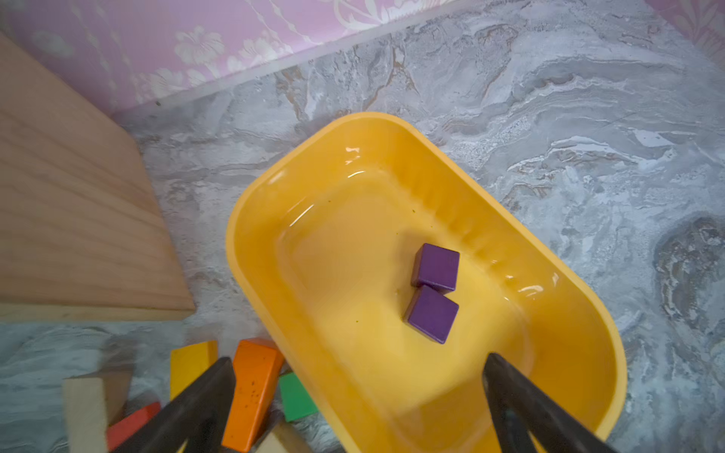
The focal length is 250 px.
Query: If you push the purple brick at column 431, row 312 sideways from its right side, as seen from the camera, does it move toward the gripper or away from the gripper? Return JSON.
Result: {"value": "toward the gripper"}
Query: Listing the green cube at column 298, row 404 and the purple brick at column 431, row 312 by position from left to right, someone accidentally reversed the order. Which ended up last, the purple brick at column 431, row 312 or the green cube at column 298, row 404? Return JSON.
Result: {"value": "the green cube"}
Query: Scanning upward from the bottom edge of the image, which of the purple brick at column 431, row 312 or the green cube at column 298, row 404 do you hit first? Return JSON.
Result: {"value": "the green cube"}
